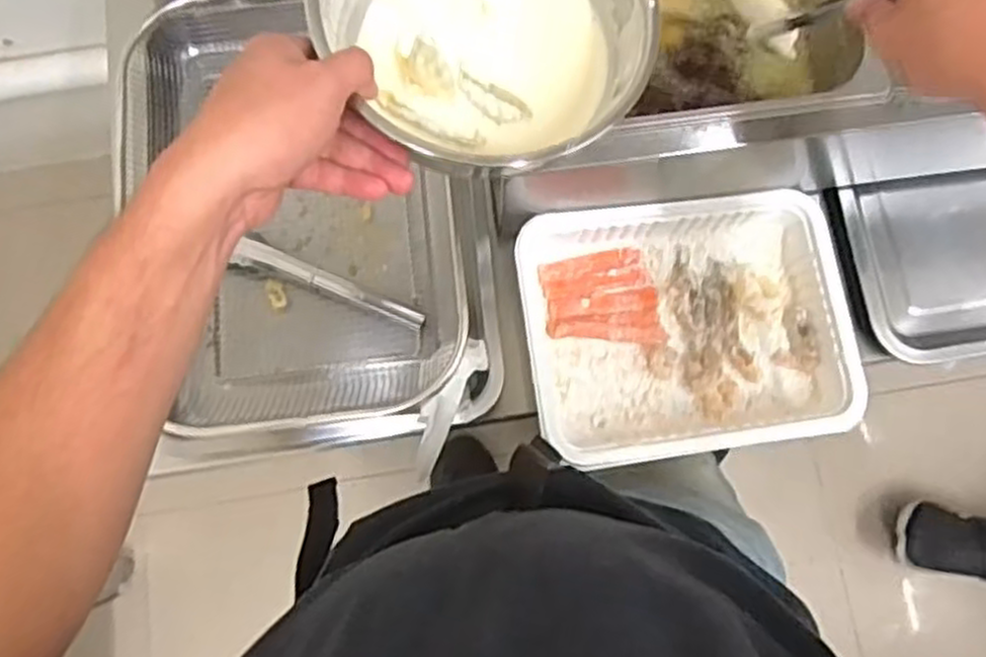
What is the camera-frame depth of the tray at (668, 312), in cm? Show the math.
Edges: (527, 348), (847, 301)
Physical span parallel to the image plane ≈ 26.5 cm
Span in the image = √((847 - 527)² + (348 - 301)²) = 323 px
Focal length ≈ 790 px
Distance from the camera = focal length × physical span / span in the image = 790 × 26.5 / 323 = 64.8 cm
